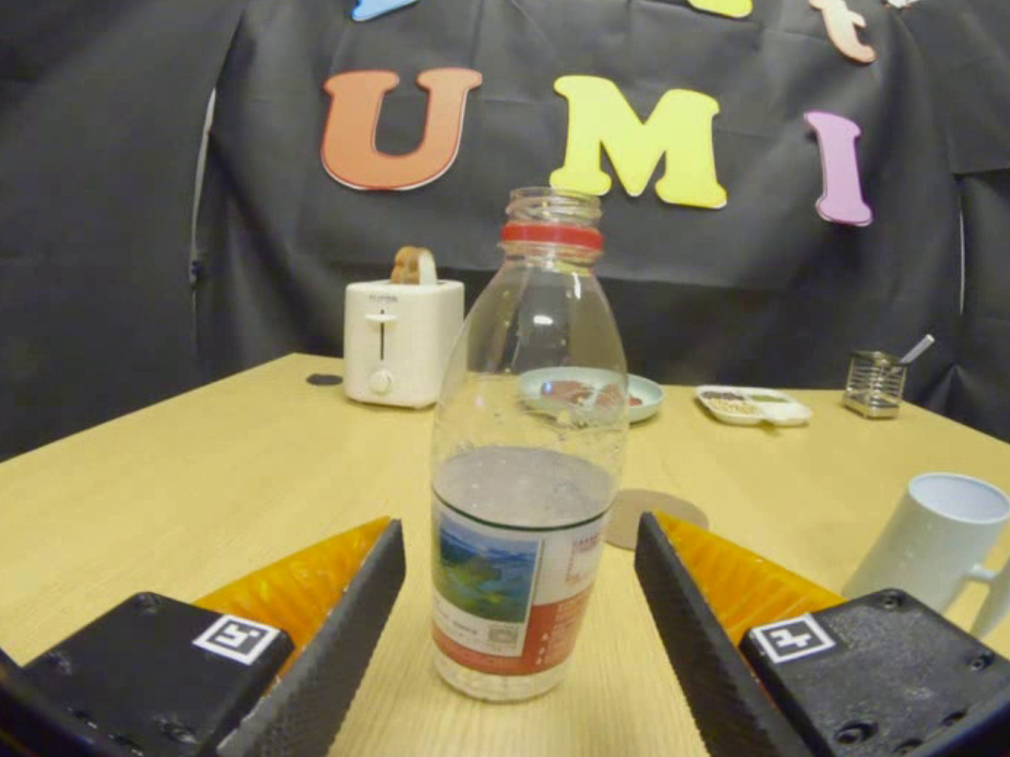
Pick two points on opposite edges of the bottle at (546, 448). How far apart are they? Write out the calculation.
Actual size ≈ 5.9 cm
Opposite edges: (432, 432), (623, 459)
Apparent size = √((623 − 432)² + (459 − 432)²) = 193 px
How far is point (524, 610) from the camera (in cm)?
13.5
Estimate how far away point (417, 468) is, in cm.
39.9
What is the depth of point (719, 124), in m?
0.82
